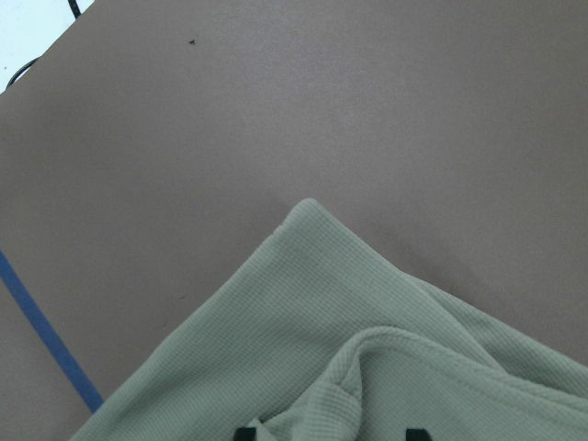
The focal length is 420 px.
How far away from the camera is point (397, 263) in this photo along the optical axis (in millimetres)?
222

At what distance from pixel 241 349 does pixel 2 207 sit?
0.19 meters

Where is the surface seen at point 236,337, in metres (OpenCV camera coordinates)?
(-0.032, 0.064, 0.230)

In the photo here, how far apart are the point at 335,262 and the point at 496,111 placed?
0.12m

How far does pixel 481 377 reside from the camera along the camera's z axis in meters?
0.20

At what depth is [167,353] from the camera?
237 mm

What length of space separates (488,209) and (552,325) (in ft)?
0.21

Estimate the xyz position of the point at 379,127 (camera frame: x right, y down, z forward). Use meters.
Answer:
(0.047, -0.051, 0.237)

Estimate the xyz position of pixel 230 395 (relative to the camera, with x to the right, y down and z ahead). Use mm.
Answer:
(-35, 95, 229)

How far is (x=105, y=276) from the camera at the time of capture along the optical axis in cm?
25.7

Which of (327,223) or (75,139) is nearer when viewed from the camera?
(327,223)

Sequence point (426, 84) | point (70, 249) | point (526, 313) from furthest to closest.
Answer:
point (70, 249) → point (426, 84) → point (526, 313)

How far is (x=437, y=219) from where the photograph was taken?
22.3 cm

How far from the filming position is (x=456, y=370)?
8.03 inches

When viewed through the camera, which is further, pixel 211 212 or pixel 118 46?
pixel 118 46

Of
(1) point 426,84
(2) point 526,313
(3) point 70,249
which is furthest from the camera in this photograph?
(3) point 70,249

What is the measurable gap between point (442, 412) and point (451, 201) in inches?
4.11

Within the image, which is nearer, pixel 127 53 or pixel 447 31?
pixel 447 31

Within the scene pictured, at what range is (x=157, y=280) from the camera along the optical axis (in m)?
0.25

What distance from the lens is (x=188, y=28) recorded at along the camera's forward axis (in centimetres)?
27.2

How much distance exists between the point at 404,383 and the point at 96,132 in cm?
23.7

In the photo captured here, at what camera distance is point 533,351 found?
19.9 centimetres

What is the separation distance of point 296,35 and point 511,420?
23.5 centimetres
